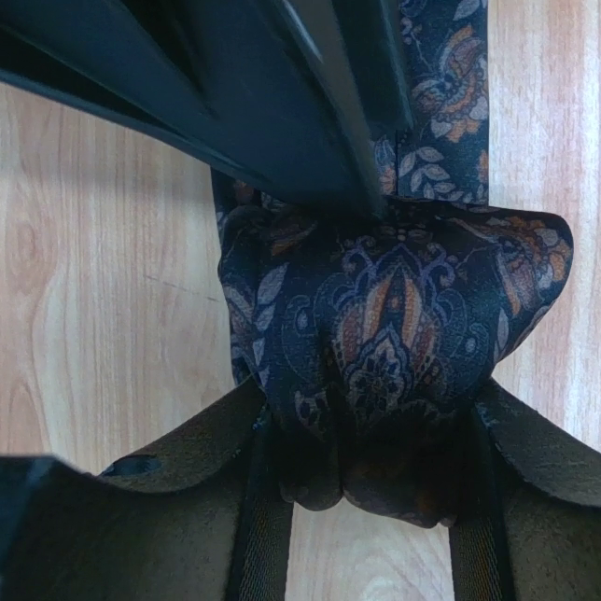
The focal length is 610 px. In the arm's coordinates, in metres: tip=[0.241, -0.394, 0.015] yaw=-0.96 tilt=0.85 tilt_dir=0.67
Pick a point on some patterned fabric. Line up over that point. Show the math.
Patterned fabric: at (384, 306)
Spot straight below the gripper: (374, 355)
Gap right in the image ≈ 0.005 m
Gap up in the image ≈ 0.016 m
Image right, in the arm's axes = (cos(yaw), sin(yaw)) = (cos(-0.96), sin(-0.96)) = (0.574, -0.819)
Image up, in the arm's axes = (-sin(yaw), cos(yaw)) = (0.819, 0.574)
Move = gap right · image right + gap up · image up = 0.005 · (0.574, -0.819) + 0.016 · (0.819, 0.574) = (0.016, 0.005) m
New position = tip + move = (0.241, -0.394) + (0.016, 0.005) = (0.257, -0.389) m
Length of the move = √(0.016² + 0.005²) = 0.017 m
Lined up before the move (within 0.02 m)? 0.017 < 0.02, so yes
